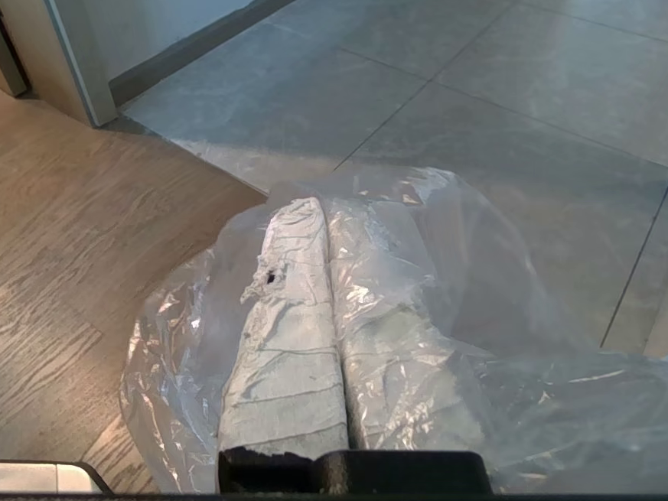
Is the point at (x=595, y=115) in front of the point at (x=607, y=272), as seen from the camera? Return a boolean. Answer: False
Out of the point at (x=542, y=60) and the point at (x=22, y=446), which one is the farther away? Answer in a sentence. Answer: When the point at (x=542, y=60) and the point at (x=22, y=446) are compared by camera distance, the farther is the point at (x=542, y=60).
The point at (x=319, y=79) vs the point at (x=648, y=239), which is nearer the lens? Answer in a sentence. Answer: Looking at the point at (x=319, y=79) and the point at (x=648, y=239), what sits nearer the lens is the point at (x=648, y=239).
Tell me how far it is between the point at (x=542, y=60) and the point at (x=22, y=446). Answer in a sentence. Answer: Going straight from the point at (x=542, y=60) to the point at (x=22, y=446) covers 160.7 centimetres.
camera to the point at (x=7, y=184) distance pls
Answer in a sentence. Answer: The point at (x=7, y=184) appears at a camera distance of 105.7 centimetres.
need distance the point at (x=7, y=184) to the point at (x=319, y=79)
Answer in a sentence. Answer: The point at (x=319, y=79) lies at a distance from the point at (x=7, y=184) of about 85.2 centimetres.
